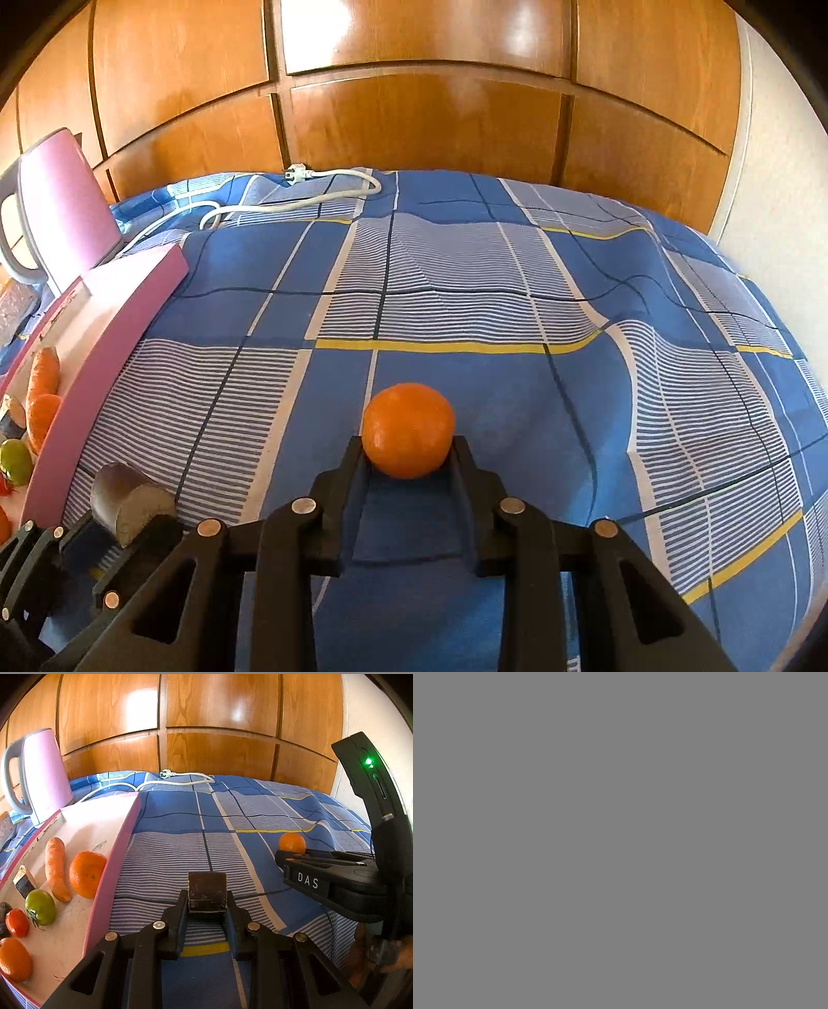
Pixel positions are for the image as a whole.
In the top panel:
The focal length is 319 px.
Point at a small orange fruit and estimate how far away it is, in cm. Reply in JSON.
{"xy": [407, 429], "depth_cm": 10.1}
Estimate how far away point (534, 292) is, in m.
0.20
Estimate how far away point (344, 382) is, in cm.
14.9
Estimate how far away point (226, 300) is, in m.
0.20
